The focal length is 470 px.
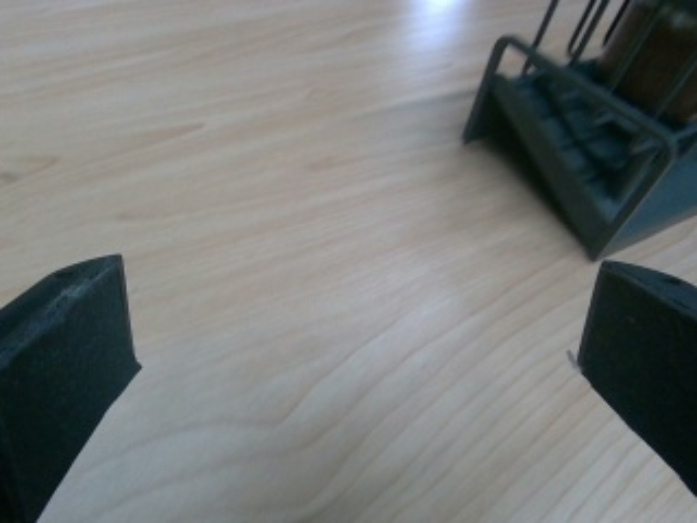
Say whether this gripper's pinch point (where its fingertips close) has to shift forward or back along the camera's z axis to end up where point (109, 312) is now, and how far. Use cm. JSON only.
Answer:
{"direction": "back", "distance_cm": 3.3}

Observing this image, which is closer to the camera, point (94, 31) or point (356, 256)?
point (356, 256)

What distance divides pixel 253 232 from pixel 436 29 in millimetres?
248

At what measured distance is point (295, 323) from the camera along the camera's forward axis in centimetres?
17.4

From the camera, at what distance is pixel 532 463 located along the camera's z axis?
0.506ft

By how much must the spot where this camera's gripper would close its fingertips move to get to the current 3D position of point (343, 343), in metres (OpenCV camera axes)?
(-0.003, 0.023, 0.059)

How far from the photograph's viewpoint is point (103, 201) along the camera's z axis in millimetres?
197

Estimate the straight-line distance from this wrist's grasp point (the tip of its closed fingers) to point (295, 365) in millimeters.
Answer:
62

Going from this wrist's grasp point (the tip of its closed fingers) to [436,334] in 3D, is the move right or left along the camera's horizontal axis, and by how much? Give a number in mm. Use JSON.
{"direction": "right", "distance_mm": 31}

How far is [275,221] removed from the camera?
204mm

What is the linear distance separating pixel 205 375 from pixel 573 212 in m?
0.171

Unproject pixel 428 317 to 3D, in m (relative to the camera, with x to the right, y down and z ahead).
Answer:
(0.030, 0.021, 0.183)

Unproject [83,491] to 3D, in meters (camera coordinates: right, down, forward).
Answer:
(-0.076, 0.066, 0.129)

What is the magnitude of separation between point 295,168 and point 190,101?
3.14 inches

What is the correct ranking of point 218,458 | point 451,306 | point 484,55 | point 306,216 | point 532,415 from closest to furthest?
point 218,458, point 532,415, point 451,306, point 306,216, point 484,55

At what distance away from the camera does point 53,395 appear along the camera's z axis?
0.065 metres

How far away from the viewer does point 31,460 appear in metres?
0.061

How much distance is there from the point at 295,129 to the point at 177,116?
6.3 centimetres

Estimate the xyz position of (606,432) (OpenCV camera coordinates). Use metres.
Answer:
(0.086, 0.057, 0.164)

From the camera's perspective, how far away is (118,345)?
0.084 metres

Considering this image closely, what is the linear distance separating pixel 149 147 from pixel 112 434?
0.141 meters

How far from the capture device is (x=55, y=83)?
9.81 inches

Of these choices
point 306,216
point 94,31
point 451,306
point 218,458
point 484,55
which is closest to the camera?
point 218,458

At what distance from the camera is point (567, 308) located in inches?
7.69

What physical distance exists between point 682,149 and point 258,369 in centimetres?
18.6

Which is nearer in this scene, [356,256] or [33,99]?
[356,256]

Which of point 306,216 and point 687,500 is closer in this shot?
point 687,500
